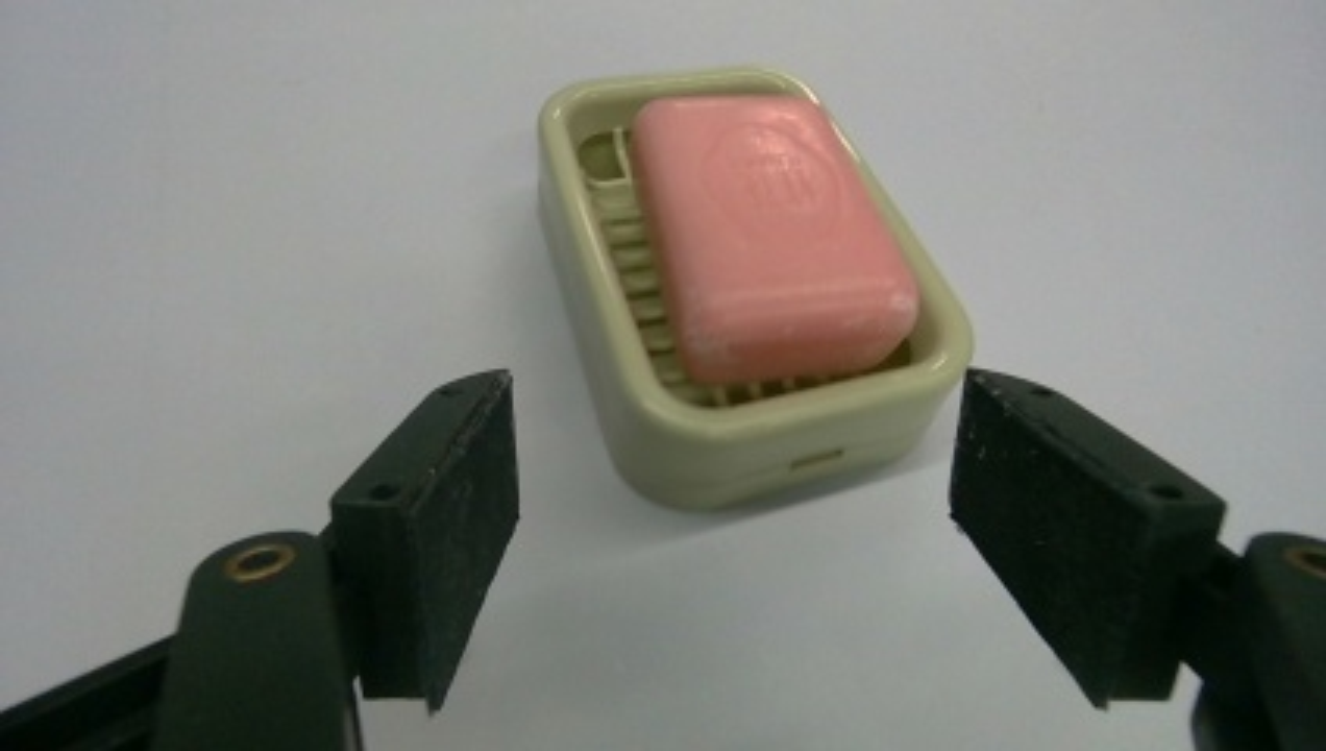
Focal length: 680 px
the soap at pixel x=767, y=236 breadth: 5.2 cm
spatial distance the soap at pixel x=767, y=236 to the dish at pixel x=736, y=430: 4.2 cm
